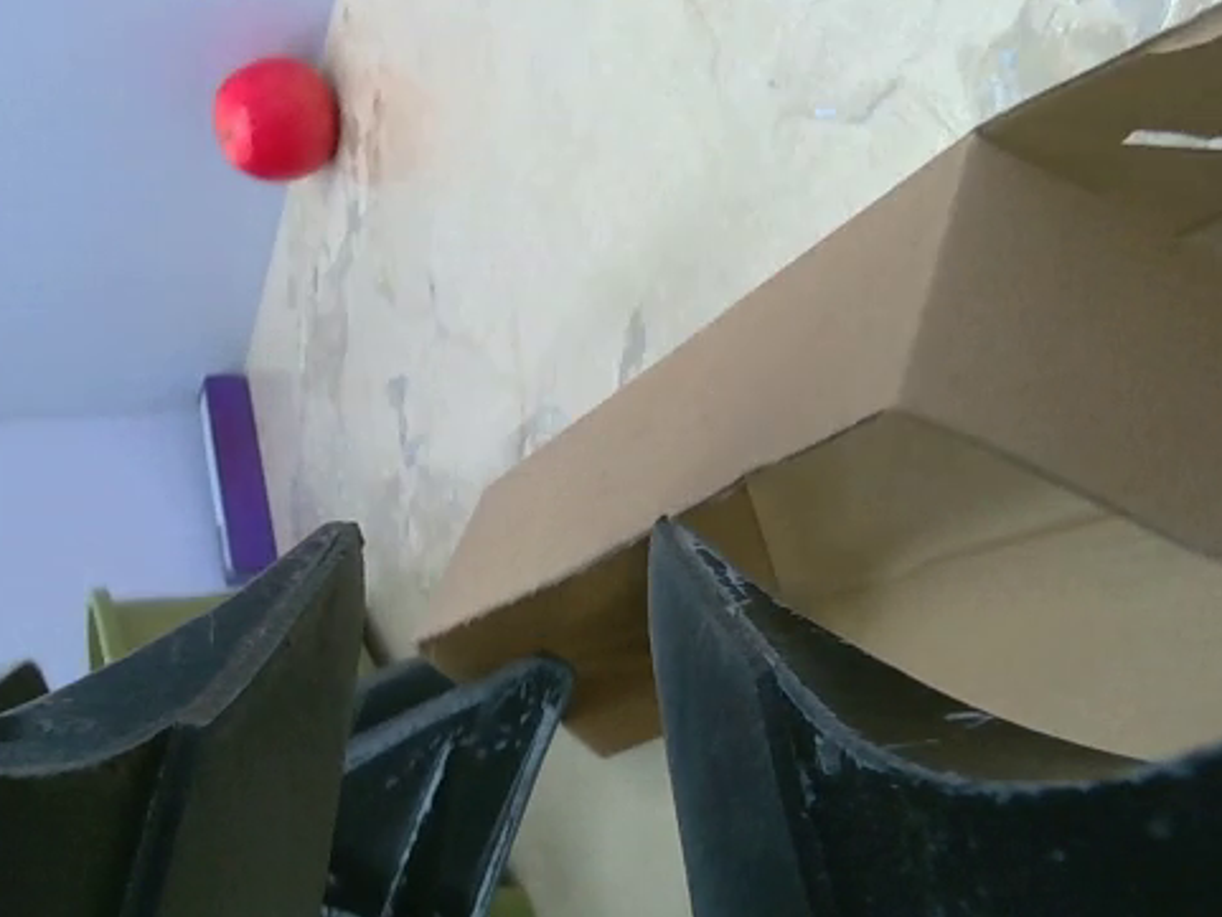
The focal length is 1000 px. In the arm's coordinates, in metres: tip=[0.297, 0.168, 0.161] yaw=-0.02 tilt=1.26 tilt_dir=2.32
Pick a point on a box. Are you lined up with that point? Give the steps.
Box: pixel (984, 428)
Going straight down, the gripper lands at: (1131, 478)
Gap right in the picture ~ 0.047 m (measured parallel to the ground, though from here the point appears left of the landing spot)
Gap up in the picture ~ 0.022 m
Picture right, in the arm's axes = (cos(yaw), sin(yaw)) = (cos(-0.02), sin(-0.02)) = (1.000, -0.020)
Picture up, in the arm's axes = (-sin(yaw), cos(yaw)) = (0.020, 1.000)
Move = gap right * picture right + gap up * picture up = 0.047 * (1.000, -0.020) + 0.022 * (0.020, 1.000) = (0.047, 0.021) m
New position = tip + move = (0.297, 0.168) + (0.047, 0.021) = (0.344, 0.189) m
Distance to move = sqrt(0.047**2 + 0.021**2) = 0.051 m
Lined up (within 0.02 m)? 0.051 >= 0.02, so no
